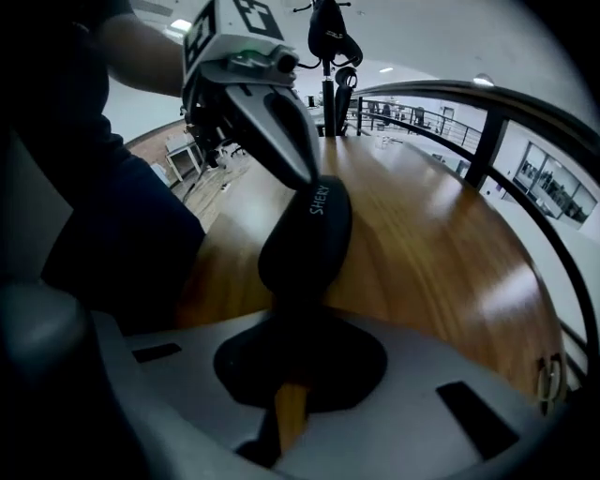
Depth of the point at [256, 181] minus depth of the point at [299, 115]? Use metres. No need to be exact. Return JSON.
Answer: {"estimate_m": 0.20}
Let me know the depth of the point at [219, 313]. Use metres. No need to be exact. Return JSON.
Answer: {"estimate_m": 0.12}
What's the distance from my viewpoint to the point at [407, 307]? Use metres. No need to be exact. Return JSON.
Answer: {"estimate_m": 0.11}
